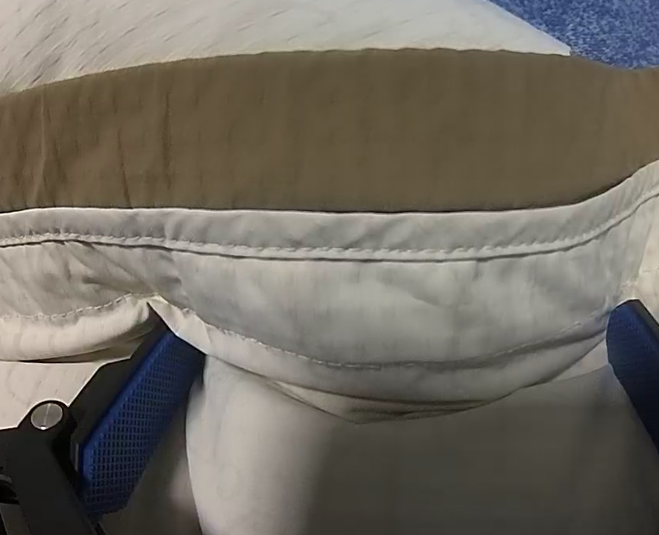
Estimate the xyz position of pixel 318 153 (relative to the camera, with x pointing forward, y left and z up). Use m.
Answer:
(0.079, 0.002, 0.019)

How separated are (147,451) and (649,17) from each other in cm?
18.3

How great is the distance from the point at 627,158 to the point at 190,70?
8.7 centimetres

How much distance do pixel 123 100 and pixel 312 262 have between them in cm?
4.7

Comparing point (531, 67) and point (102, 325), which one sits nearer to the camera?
point (531, 67)

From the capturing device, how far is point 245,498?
93 mm

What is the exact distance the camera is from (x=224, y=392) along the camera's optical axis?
0.346ft

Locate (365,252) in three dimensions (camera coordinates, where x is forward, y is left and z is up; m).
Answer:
(0.083, -0.006, 0.002)

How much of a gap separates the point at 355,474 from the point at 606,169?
7.9 centimetres

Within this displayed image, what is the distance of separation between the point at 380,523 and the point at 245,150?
0.248 ft

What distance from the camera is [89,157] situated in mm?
86

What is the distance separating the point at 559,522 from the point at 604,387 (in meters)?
0.033

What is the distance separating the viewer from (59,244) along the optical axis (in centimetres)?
9.3

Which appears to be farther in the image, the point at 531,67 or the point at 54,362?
the point at 54,362

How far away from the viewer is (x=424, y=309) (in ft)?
0.279

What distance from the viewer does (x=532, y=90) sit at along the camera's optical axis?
3.03 inches

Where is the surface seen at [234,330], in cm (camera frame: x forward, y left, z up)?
(9.7, 1.9, -1.3)

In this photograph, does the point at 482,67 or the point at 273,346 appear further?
the point at 273,346

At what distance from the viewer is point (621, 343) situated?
91mm

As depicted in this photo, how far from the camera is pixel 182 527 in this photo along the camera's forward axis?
9.5cm

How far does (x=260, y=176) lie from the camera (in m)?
0.081
